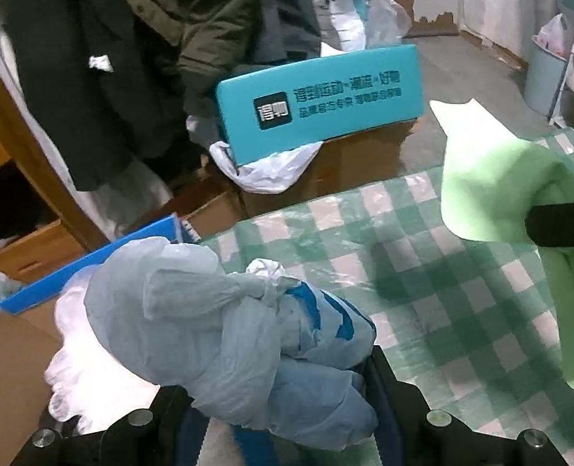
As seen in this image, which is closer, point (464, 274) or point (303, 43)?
point (464, 274)

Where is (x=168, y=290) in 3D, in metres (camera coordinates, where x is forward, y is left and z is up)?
(0.069, 0.025, -0.012)

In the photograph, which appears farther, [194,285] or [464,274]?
[464,274]

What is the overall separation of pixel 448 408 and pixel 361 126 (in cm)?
44.3

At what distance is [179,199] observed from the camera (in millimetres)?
778

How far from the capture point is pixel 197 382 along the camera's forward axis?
0.244 ft

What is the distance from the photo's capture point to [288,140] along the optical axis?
52.0 cm

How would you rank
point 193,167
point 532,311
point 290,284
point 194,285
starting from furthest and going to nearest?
point 193,167
point 532,311
point 290,284
point 194,285

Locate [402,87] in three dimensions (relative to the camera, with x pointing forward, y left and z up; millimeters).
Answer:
(522, -193, 252)

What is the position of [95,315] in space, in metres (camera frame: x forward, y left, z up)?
(0.068, 0.044, -0.018)

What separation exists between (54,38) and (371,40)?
1.666 ft

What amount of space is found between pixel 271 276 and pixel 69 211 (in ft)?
2.625

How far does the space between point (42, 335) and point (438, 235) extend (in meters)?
0.455

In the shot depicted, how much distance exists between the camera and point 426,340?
284mm

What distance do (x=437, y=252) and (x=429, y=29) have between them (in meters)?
1.719

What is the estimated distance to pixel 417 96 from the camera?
53.8cm

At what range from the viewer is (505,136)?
0.448ft

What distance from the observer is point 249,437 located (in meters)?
0.179

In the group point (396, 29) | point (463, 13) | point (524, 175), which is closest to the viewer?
point (524, 175)

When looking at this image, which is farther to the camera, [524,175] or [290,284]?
[524,175]

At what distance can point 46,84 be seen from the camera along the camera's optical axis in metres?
0.396

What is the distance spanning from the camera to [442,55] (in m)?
1.352

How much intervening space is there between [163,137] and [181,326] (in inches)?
21.01
